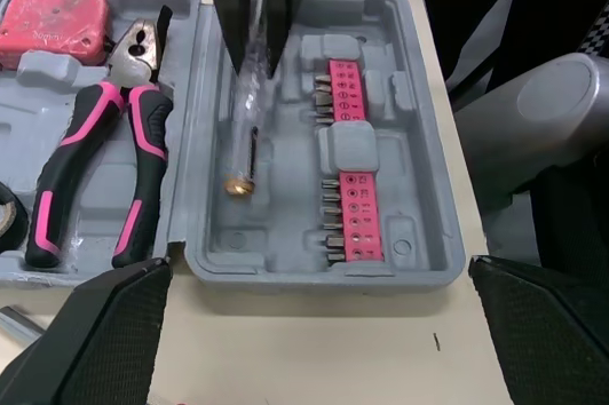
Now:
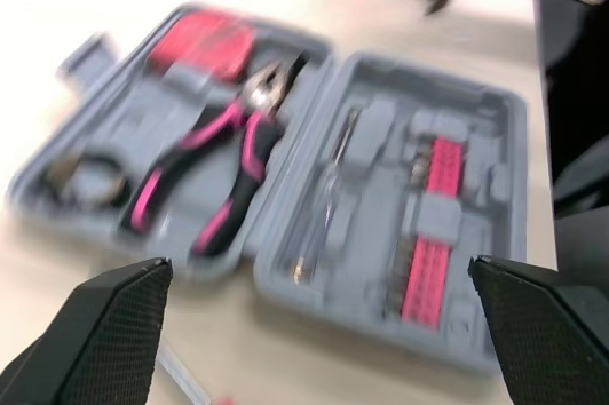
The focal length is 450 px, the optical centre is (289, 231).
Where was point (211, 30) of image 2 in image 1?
[54, 0]
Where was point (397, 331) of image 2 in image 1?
[345, 273]
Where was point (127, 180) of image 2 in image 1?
[17, 201]
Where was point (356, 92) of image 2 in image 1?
hidden
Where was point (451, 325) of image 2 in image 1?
[394, 248]
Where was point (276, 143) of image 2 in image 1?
[168, 113]
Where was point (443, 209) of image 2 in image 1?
[356, 135]
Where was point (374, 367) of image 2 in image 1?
[334, 312]
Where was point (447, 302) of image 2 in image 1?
[384, 227]
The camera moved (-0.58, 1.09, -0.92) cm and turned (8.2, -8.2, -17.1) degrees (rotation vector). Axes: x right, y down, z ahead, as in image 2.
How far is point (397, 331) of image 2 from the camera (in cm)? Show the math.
Match in image 1: (345, 273)
Lens distortion: small
Without the rotation = (345, 273) rotated by (-8.2, 8.2, 17.1) degrees = (388, 366)
Disparity in y = 366 - 331 = 35 px
Pixels from centre = 366 - 231 = 135 px
Depth = (focal length × move down - pixels from centre × move ahead) / disparity = (450 × 1.09 - 135 × (-0.92)) / 35 = (490.5 - (-124.2)) / 35 = 614.7 / 35 = 17.6 cm
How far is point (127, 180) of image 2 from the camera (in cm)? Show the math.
Match in image 1: (17, 201)
Lens distortion: small
Without the rotation = (17, 201) rotated by (-8.2, 8.2, 17.1) degrees = (110, 201)
Disparity in y = 201 - 180 = 21 px
Pixels from centre = 201 - 231 = -30 px
Depth = (focal length × move down - pixels from centre × move ahead) / disparity = (450 × 1.09 - (-30) × (-0.92)) / 21 = (490.5 - 27.6) / 21 = 462.9 / 21 = 22.0 cm
